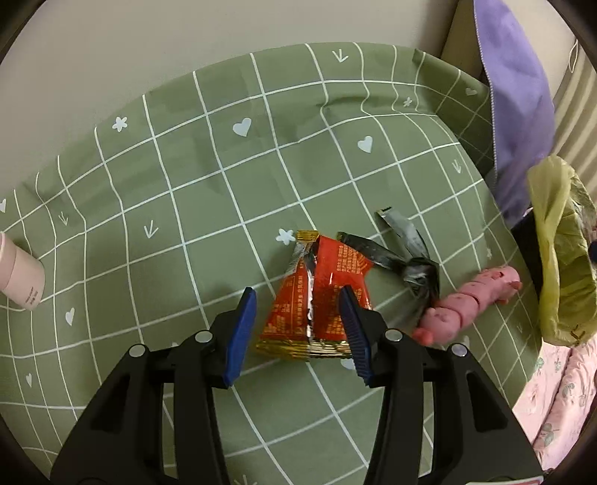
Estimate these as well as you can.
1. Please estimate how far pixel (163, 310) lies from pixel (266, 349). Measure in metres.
0.080 m
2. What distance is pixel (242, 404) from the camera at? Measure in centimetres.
11.5 cm
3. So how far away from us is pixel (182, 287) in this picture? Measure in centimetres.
14.9 cm
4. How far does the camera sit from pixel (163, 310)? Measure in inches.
5.4 in
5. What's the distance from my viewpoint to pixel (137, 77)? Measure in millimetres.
115 mm
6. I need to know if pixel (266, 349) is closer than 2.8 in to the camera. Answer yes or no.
no
